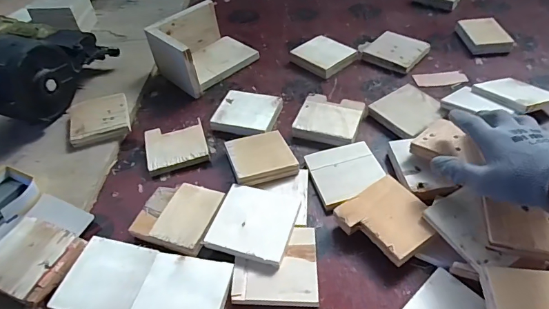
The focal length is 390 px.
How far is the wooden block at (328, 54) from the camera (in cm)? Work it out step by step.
Endpoints: (290, 57), (358, 53)
Physical span ≈ 12.5 cm
Span in pixels = √((358 − 290)² + (57 − 53)²) = 68 px
Distance from the camera = focal length × physical span ÷ span in pixels = 390 × 12.5 ÷ 68 = 71.7 cm
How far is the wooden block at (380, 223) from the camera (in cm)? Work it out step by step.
Endpoints: (358, 194), (417, 252)
Physical span ≈ 9.4 cm
Span in pixels = √((417 − 358)² + (252 − 194)²) = 83 px
Distance from the camera = focal length × physical span ÷ span in pixels = 390 × 9.4 ÷ 83 = 44.2 cm
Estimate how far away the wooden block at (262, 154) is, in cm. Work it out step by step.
Endpoints: (231, 165), (291, 150)
Physical span ≈ 8.5 cm
Span in pixels = √((291 − 231)² + (165 − 150)²) = 62 px
Distance from the camera = focal length × physical span ÷ span in pixels = 390 × 8.5 ÷ 62 = 53.5 cm
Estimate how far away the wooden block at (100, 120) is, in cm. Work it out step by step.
Endpoints: (68, 128), (129, 114)
Physical span ≈ 10.1 cm
Span in pixels = √((129 − 68)² + (128 − 114)²) = 63 px
Distance from the camera = focal length × physical span ÷ span in pixels = 390 × 10.1 ÷ 63 = 62.5 cm
